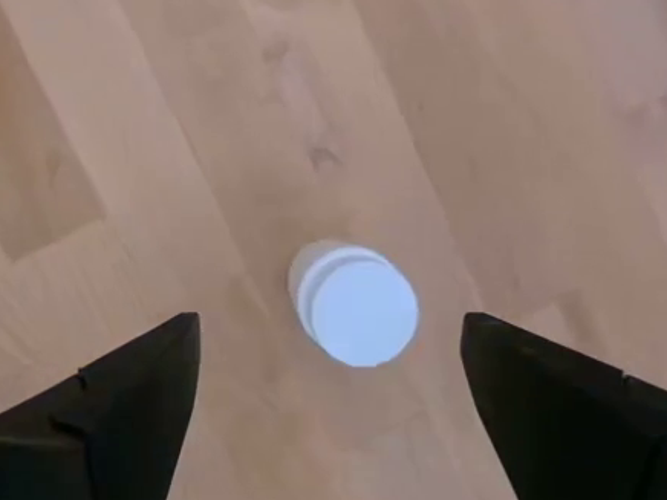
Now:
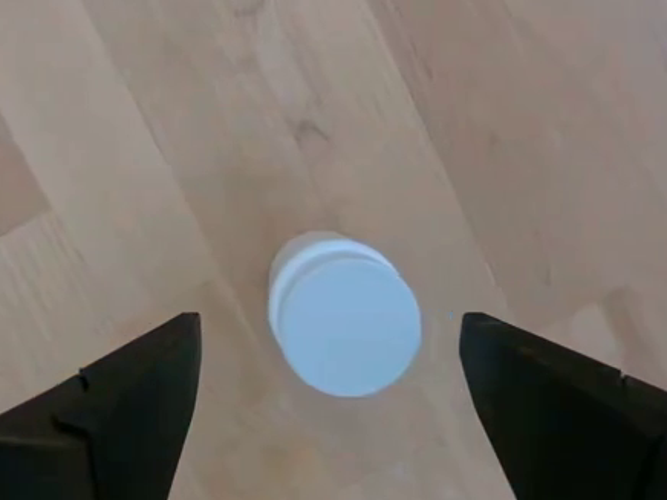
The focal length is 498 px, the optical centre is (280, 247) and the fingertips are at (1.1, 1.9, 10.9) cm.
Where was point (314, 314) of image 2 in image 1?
[339, 303]
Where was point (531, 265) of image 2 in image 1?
[503, 268]
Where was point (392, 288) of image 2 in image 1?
[395, 285]
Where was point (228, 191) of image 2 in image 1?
[255, 203]
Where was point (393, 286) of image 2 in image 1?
[396, 283]
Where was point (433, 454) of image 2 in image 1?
[422, 423]
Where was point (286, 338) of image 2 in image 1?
[315, 328]
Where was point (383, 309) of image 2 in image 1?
[392, 299]
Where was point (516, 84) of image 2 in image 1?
[492, 121]
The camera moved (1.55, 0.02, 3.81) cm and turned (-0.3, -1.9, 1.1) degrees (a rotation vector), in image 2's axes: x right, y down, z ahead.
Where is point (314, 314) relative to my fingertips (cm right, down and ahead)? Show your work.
Same point in image 1: (339, 303)
Lens distortion: small
Corrected for the turn = (339, 303) rotated by (0.3, 1.9, -1.1) degrees = (357, 299)
Shift in x = 357 - 314 = 43 px
Pixels from centre = 357 - 280 = 77 px
Depth = (focal length * move right - pixels from centre * move ahead) / shift = (498 * 1.55 - 77 * 3.81) / 43 = (771.9 - 293.37) / 43 = 478.53 / 43 = 11.1 cm
Right of the camera = (x - centre x) * depth / focal length = (314 - 280) * 11.1 / 498 = 0.8 cm
Down from the camera = (y - centre y) * depth / focal length = (314 - 247) * 11.1 / 498 = 1.5 cm
From the fingertips = (right, down, depth) - fingertips = (0.8, 1.5, 11.1) - (1.1, 1.9, 10.9) = (-0.3, -0.4, 0.2) cm
Would the fingertips close on that exact spot? yes
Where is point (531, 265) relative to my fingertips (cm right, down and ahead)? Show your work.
Same point in image 1: (503, 268)
Lens distortion: small
Corrected for the turn = (503, 268) rotated by (0.3, 1.9, -1.1) degrees = (523, 261)
Shift in x = 523 - 531 = -8 px, too small to triangulate
Depth by eye: about 19.2 cm
Right of the camera = (x - centre x) * depth / focal length = (531 - 280) * 19.2 / 498 = 9.7 cm
Down from the camera = (y - centre y) * depth / focal length = (265 - 247) * 19.2 / 498 = 0.7 cm
From the fingertips = (right, down, depth) - fingertips = (9.7, 0.7, 19.2) - (1.1, 1.9, 10.9) = (8.6, -1.2, 8.3) cm
Would the fingertips close on that exact spot? no
